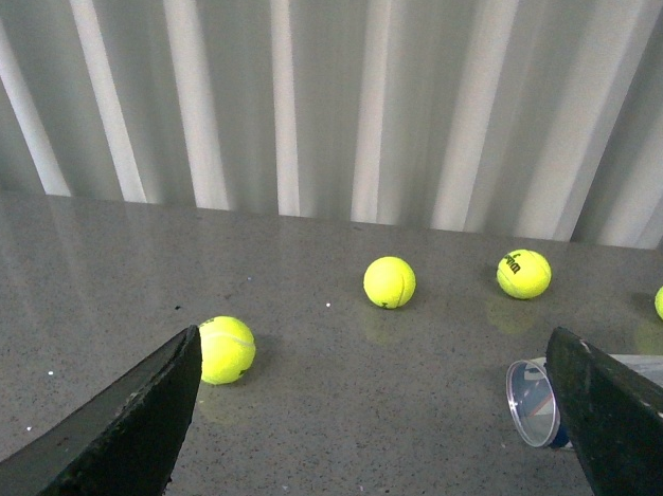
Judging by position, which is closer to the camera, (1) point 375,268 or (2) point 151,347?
(2) point 151,347

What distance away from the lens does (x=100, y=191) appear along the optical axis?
83.9cm

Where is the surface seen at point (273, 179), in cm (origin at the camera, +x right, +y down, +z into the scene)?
(-10.3, -12.2, 75.6)

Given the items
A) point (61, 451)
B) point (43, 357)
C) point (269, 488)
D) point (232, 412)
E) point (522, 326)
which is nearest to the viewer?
point (61, 451)

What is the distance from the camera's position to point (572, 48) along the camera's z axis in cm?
59.8

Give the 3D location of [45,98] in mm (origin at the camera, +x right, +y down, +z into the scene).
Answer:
(-496, -259, 731)

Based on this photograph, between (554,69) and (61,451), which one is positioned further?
(554,69)

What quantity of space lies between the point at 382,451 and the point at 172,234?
0.49 metres

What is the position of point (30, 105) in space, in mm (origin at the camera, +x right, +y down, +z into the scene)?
(-519, -246, 727)

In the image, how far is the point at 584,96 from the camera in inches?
24.34

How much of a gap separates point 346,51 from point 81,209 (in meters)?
0.54

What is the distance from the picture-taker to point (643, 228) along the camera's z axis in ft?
2.31

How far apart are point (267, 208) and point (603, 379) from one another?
739 millimetres

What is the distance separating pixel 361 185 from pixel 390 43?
225mm

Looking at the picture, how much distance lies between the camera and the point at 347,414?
1.330 ft

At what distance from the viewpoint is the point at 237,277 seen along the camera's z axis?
0.60 metres

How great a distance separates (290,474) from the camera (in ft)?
1.15

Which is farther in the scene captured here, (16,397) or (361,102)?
(361,102)

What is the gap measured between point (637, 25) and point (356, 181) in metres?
0.43

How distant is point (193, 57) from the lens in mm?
646

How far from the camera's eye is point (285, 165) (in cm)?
72.5

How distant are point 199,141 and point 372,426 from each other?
549 millimetres

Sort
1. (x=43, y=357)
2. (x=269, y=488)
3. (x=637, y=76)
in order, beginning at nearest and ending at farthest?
(x=269, y=488) < (x=43, y=357) < (x=637, y=76)
